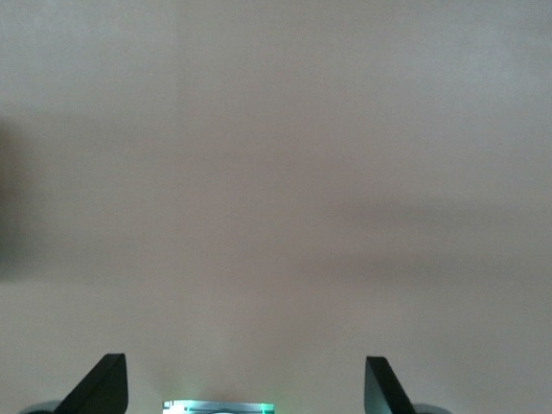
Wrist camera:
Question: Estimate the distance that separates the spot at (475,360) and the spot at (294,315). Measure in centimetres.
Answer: Approx. 34 cm

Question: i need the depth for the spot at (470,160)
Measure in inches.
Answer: Approx. 24 in

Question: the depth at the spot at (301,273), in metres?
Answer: Approx. 0.64 m

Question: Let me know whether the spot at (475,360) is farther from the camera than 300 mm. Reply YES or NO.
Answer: YES

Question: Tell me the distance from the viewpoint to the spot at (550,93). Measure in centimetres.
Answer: Approx. 58 cm

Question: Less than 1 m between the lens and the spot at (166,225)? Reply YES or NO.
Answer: YES

